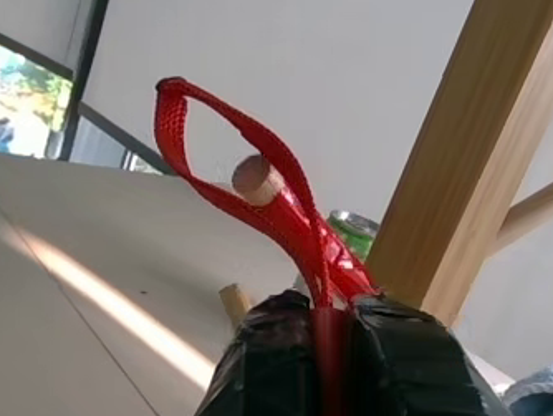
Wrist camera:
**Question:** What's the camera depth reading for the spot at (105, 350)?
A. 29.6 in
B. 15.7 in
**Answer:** B

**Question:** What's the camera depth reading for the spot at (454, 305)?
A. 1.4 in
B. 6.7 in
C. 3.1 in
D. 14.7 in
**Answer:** B

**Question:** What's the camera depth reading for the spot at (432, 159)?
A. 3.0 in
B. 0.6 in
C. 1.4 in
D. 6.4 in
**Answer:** D

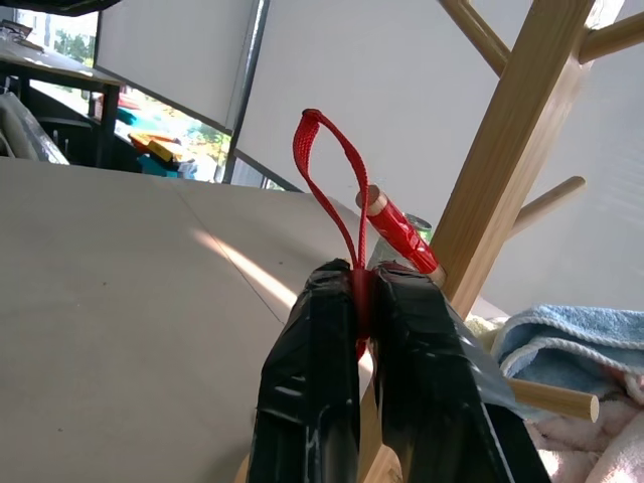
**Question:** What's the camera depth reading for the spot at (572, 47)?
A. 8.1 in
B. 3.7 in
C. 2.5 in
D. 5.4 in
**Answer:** D

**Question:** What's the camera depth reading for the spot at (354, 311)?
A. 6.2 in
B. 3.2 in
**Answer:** B

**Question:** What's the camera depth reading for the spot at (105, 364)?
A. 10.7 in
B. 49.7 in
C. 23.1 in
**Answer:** A

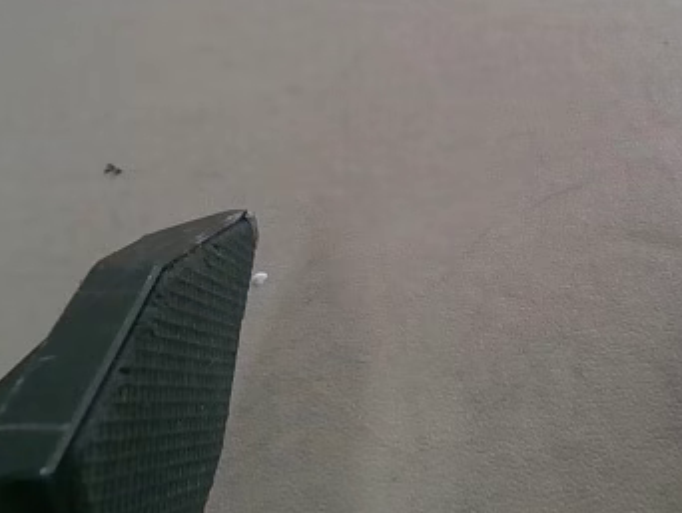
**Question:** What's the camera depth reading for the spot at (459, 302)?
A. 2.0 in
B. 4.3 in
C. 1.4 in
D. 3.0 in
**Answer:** B

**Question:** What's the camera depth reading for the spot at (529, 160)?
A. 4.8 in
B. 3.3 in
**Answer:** A

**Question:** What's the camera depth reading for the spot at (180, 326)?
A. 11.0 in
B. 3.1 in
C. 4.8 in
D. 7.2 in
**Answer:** B

